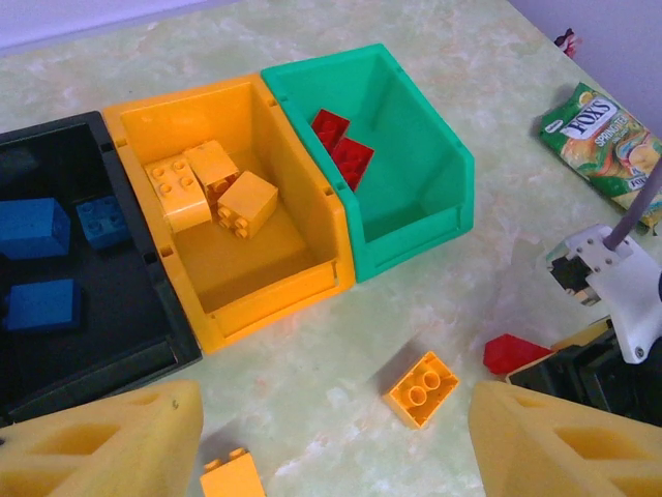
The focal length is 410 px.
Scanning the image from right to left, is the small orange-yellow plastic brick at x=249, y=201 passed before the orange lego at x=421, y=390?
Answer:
no
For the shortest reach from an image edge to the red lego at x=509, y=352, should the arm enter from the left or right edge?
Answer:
right
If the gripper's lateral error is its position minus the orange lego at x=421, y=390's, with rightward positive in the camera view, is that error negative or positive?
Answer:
negative
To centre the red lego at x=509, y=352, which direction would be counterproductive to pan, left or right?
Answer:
left
